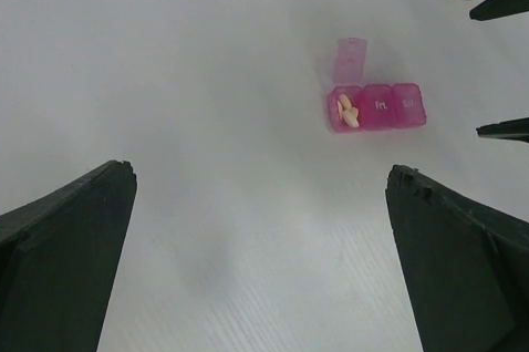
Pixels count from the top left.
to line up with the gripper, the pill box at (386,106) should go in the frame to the left.
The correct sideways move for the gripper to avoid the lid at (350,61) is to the left.
